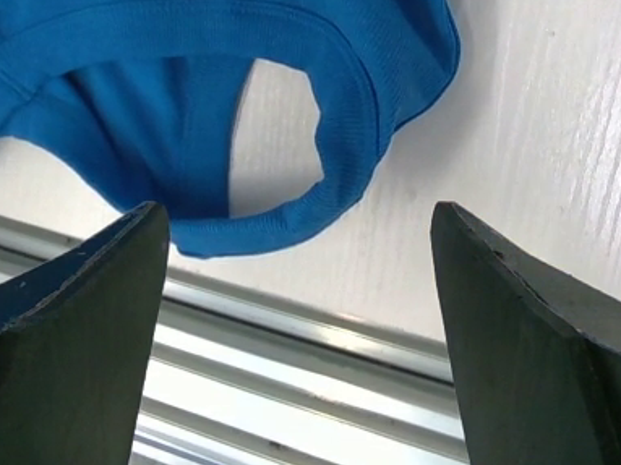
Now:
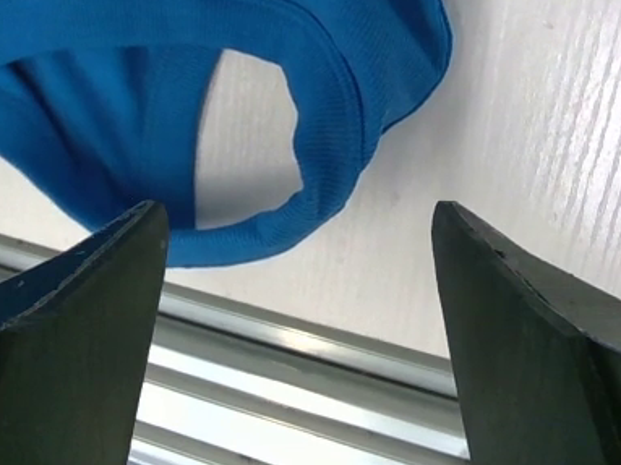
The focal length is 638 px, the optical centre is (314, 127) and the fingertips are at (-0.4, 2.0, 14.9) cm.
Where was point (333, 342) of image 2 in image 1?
[356, 334]
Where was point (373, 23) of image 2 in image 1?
[386, 30]
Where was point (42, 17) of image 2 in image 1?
[95, 31]
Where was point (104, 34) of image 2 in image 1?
[149, 46]
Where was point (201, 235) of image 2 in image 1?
[233, 223]
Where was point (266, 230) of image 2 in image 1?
[291, 217]
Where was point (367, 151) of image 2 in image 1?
[382, 145]
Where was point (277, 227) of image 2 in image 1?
[301, 214]
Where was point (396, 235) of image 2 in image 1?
[414, 230]
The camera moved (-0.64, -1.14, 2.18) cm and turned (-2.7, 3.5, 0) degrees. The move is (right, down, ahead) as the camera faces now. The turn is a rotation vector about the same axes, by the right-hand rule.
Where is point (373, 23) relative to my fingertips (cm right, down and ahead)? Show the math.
In image 1: (386, 30)
Lens distortion: small
Corrected for the turn = (386, 30) rotated by (2.7, -3.5, 0) degrees = (347, 0)
Disparity in x = 347 - 373 = -26 px
Pixels from centre = 347 - 314 = 33 px
Depth = (focal length × move right - pixels from centre × move ahead) / disparity = (638 × (-0.64) - 33 × 2.18) / (-26) = (-408.32 - 71.94) / (-26) = -480.26 / (-26) = 18.5 cm
Right of the camera = (x - centre x) × depth / focal length = (373 - 314) × 18.5 / 638 = 1.7 cm
Down from the camera = (y - centre y) × depth / focal length = (23 - 127) × 18.5 / 638 = -3.0 cm
Offset = (right, down, depth) - fingertips = (1.7, -3.0, 18.5) - (-0.4, 2.0, 14.9) = (2.1, -5.0, 3.6) cm
Between the fingers? no
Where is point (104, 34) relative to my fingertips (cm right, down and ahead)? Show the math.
In image 1: (149, 46)
Lens distortion: small
Corrected for the turn = (149, 46) rotated by (2.7, -3.5, 0) degrees = (105, 13)
Disparity in y = 13 - 34 = -21 px
Pixels from centre = 13 - 127 = -114 px
Depth = (focal length × move down - pixels from centre × move ahead) / disparity = (638 × (-1.14) - (-114) × 2.18) / (-21) = (-727.32 - (-248.52)) / (-21) = -478.8 / (-21) = 22.8 cm
Right of the camera = (x - centre x) × depth / focal length = (104 - 314) × 22.8 / 638 = -7.5 cm
Down from the camera = (y - centre y) × depth / focal length = (34 - 127) × 22.8 / 638 = -3.3 cm
Offset = (right, down, depth) - fingertips = (-7.5, -3.3, 22.8) - (-0.4, 2.0, 14.9) = (-7.1, -5.3, 7.9) cm
Between the fingers? no
